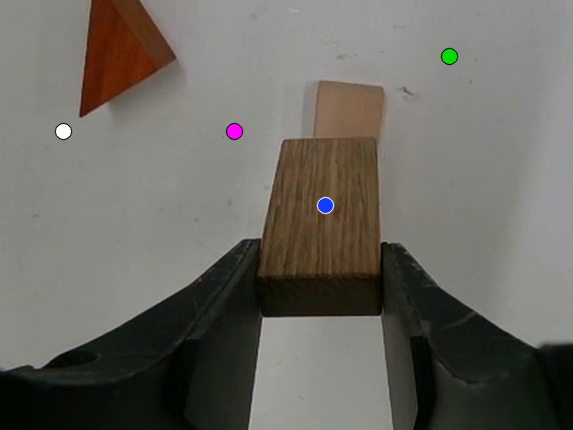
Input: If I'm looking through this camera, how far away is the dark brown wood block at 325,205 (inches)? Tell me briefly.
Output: Around 5.8 inches.
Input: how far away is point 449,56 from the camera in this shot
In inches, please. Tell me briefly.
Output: 9.6 inches or so.
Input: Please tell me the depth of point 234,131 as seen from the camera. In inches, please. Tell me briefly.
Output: Approximately 10.6 inches.
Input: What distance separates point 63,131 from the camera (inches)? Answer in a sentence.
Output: The camera is 11.0 inches from point 63,131.
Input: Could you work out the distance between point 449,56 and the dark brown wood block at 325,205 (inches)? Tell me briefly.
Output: 5.3 inches
